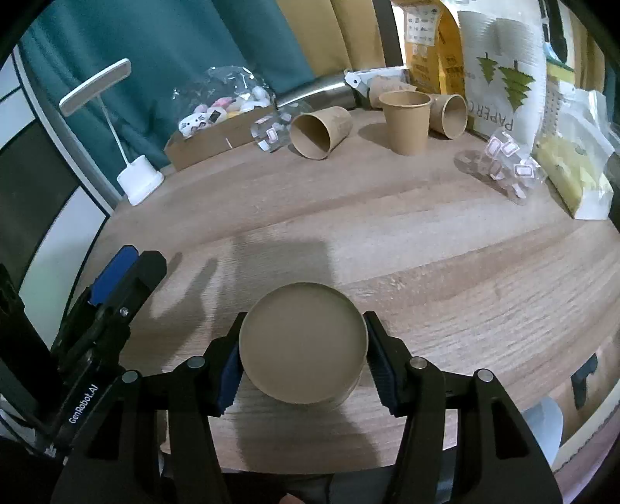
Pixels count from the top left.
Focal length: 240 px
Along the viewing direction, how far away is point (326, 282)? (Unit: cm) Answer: 20.7
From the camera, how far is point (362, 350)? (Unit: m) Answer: 0.090
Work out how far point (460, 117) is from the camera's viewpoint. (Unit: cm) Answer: 27.1
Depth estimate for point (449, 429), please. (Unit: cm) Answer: 10.8
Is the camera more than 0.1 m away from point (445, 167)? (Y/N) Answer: Y
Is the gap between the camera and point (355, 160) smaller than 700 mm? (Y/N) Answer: Y
